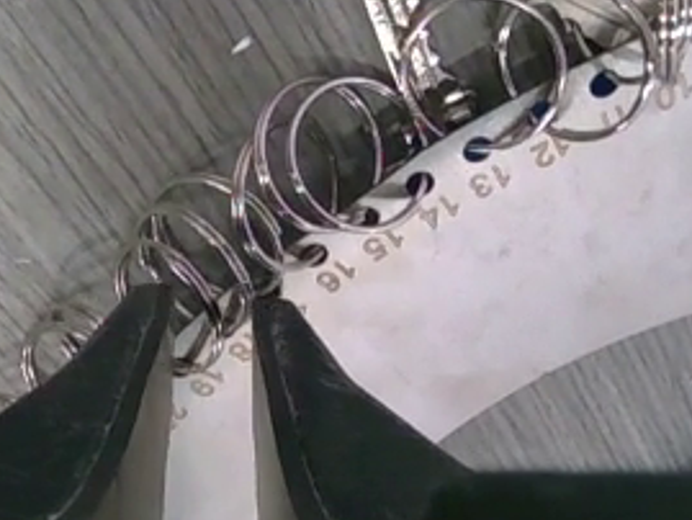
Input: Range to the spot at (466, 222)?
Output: around 15.4 cm
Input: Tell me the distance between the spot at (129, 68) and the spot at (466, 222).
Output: around 5.5 cm
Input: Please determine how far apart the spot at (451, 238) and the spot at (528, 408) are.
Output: around 4.8 cm
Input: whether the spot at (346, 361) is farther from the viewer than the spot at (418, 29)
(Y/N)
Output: Y
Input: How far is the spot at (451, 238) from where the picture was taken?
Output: around 15.5 cm
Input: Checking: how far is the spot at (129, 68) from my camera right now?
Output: around 14.1 cm
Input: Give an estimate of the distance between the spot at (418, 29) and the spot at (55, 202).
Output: around 6.0 cm
